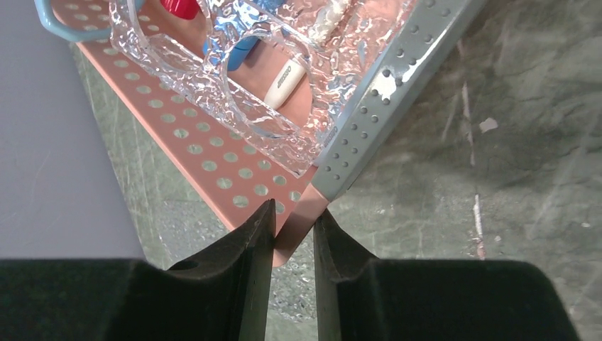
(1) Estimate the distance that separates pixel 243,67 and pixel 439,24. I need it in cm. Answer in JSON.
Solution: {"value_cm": 18.0}
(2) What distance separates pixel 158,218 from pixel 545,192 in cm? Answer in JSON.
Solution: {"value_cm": 42.9}
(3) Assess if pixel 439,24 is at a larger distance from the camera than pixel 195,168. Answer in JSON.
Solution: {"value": false}
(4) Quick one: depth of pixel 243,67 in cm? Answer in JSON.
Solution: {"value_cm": 23.4}
